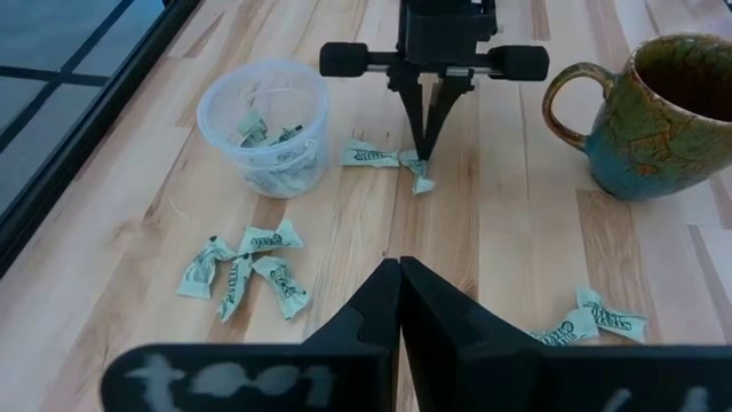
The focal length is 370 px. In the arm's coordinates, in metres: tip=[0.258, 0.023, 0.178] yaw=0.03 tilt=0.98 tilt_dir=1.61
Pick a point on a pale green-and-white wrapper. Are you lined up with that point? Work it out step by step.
Pale green-and-white wrapper: pixel (619, 322)
Spot straight below the gripper: (388, 391)
Gap right in the picture ≈ 0.169 m
Gap up in the picture ≈ 0.042 m
Picture right, in the arm's axes = (cos(yaw), sin(yaw)) = (cos(0.03), sin(0.03)) = (1.000, 0.030)
Picture up, in the arm's axes = (-sin(yaw), cos(yaw)) = (-0.030, 1.000)
Move = gap right * picture right + gap up * picture up = 0.169 * (1.000, 0.030) + 0.042 * (-0.030, 1.000) = (0.168, 0.047) m
Target = tip + move = (0.258, 0.023) + (0.168, 0.047) = (0.426, 0.070) m
Length of the move = sqrt(0.168^2 + 0.047^2) = 0.174 m
Lined up (within 0.02 m)? 0.174 >= 0.02, so no
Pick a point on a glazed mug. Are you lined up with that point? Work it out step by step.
Glazed mug: pixel (657, 144)
Spot straight below the gripper: (388, 391)
Gap right in the picture ≈ 0.194 m
Gap up in the picture ≈ 0.141 m
Picture right, in the arm's axes = (cos(yaw), sin(yaw)) = (cos(0.03), sin(0.03)) = (1.000, 0.030)
Picture up, in the arm's axes = (-sin(yaw), cos(yaw)) = (-0.030, 1.000)
Move = gap right * picture right + gap up * picture up = 0.194 * (1.000, 0.030) + 0.141 * (-0.030, 1.000) = (0.190, 0.147) m
Target = tip + move = (0.258, 0.023) + (0.190, 0.147) = (0.448, 0.170) m
Length of the move = sqrt(0.190^2 + 0.147^2) = 0.240 m
Lined up (within 0.02 m)? 0.240 >= 0.02, so no
